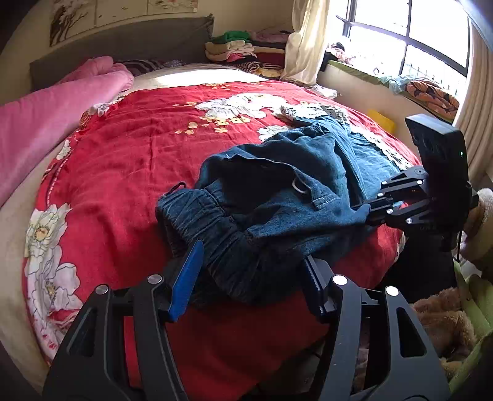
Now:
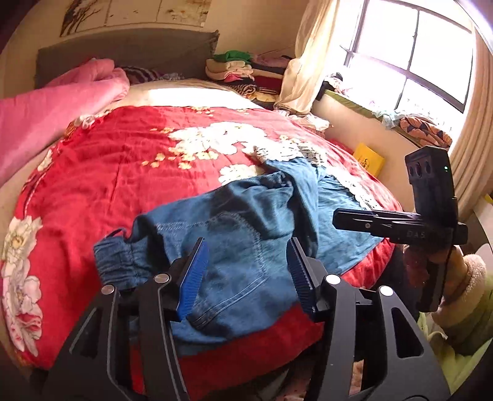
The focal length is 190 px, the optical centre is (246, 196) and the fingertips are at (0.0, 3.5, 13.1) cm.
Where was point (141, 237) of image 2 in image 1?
[212, 181]
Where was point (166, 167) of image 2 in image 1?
[202, 133]
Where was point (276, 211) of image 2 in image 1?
[328, 155]
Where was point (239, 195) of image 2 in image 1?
[294, 143]
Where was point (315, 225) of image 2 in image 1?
[358, 172]
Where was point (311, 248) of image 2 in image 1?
[360, 192]
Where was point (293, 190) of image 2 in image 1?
[334, 139]
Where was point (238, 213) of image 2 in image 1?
[298, 157]
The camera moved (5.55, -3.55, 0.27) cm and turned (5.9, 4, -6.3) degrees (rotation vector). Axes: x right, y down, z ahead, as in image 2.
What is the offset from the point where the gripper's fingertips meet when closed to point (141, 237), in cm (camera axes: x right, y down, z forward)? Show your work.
Match in image 1: (212, 181)
Lens distortion: too large to triangulate
Estimated depth ≈ 15.2 cm
Right of the camera ≈ -9.5 cm
Down from the camera ≈ 3.7 cm
From the fingertips = (right, down, depth) − fingertips = (-9.5, 3.7, 15.2) − (0.0, 3.5, 13.1) = (-9.5, 0.2, 2.1) cm
Would closing now pinch that exact spot? no
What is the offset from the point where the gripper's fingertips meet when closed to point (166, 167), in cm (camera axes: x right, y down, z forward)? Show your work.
Match in image 1: (202, 133)
Lens distortion: too large to triangulate
Estimated depth ≈ 31.8 cm
Right of the camera ≈ -14.3 cm
Down from the camera ≈ -5.3 cm
From the fingertips = (right, down, depth) − fingertips = (-14.3, -5.3, 31.8) − (0.0, 3.5, 13.1) = (-14.3, -8.8, 18.7) cm
Would closing now pinch that exact spot? no
